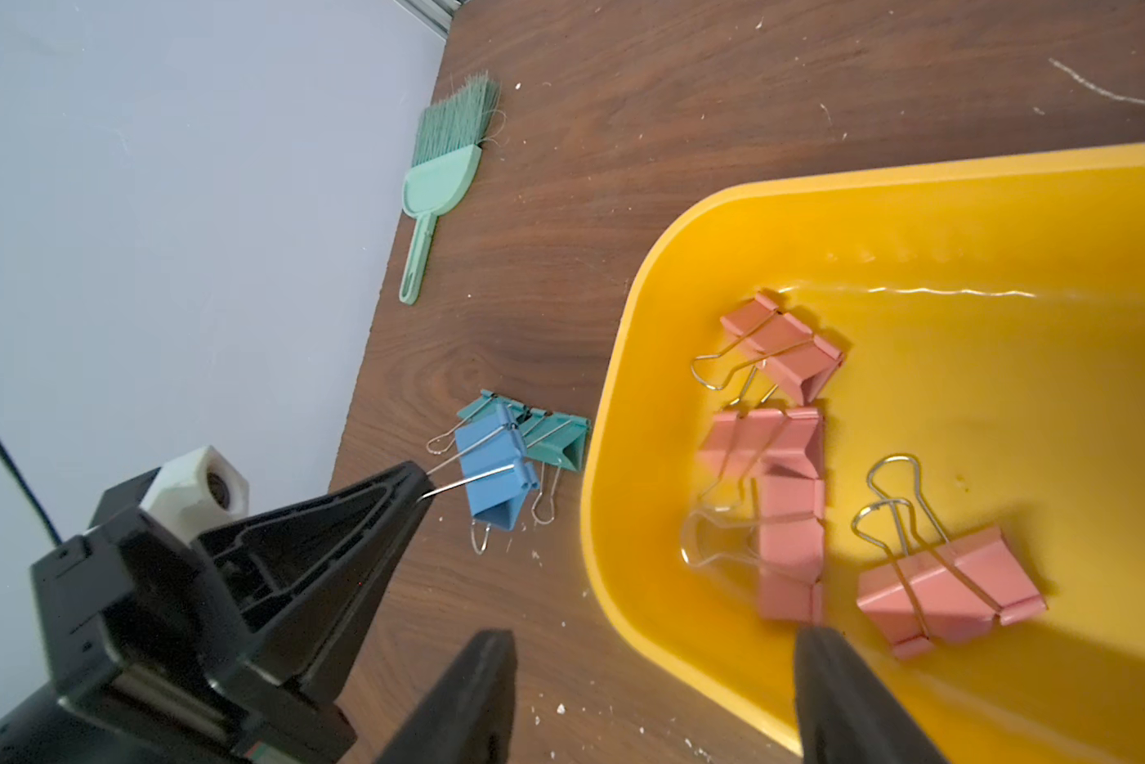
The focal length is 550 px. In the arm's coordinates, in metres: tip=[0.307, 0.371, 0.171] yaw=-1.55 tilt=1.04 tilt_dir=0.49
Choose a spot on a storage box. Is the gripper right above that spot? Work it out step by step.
Storage box: pixel (1012, 175)
Going straight down, the gripper lands at: (878, 638)
Offset right in the picture ≈ 0.075 m
Offset up in the picture ≈ 0.114 m
Picture right, in the arm's axes = (cos(yaw), sin(yaw)) = (cos(-1.55), sin(-1.55)) = (0.021, -1.000)
Picture up, in the arm's axes = (-sin(yaw), cos(yaw)) = (1.000, 0.021)
Move = offset right × picture right + offset up × picture up = 0.075 × (0.021, -1.000) + 0.114 × (1.000, 0.021) = (0.116, -0.073) m
Target = tip + move = (0.307, 0.371) + (0.116, -0.073) = (0.423, 0.298) m
Distance to move = √(0.116² + (-0.073)²) = 0.137 m
Lined up (within 0.02 m)? 0.137 ≥ 0.02, so no
